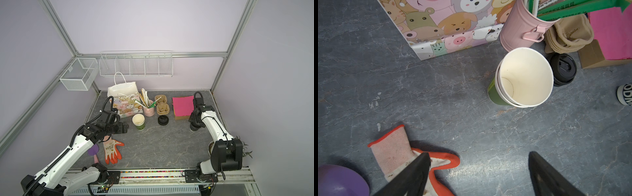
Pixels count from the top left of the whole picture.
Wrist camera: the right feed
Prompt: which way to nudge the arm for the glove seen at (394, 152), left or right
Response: Left.

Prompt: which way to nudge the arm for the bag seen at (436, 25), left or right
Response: Left.

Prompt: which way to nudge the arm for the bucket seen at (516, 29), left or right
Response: Right.

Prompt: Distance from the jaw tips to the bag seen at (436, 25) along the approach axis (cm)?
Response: 14.9 cm.

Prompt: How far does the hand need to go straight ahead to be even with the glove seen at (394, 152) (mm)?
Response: 86 mm.

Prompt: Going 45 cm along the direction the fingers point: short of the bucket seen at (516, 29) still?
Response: No.

